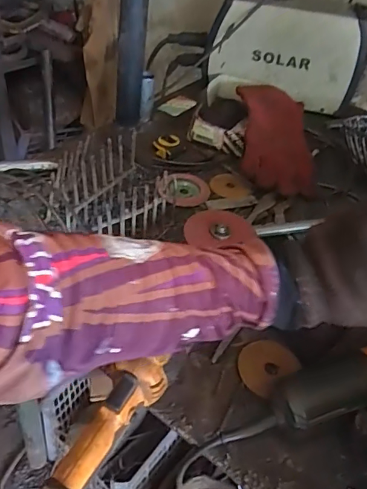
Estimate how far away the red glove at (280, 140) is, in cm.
88.0
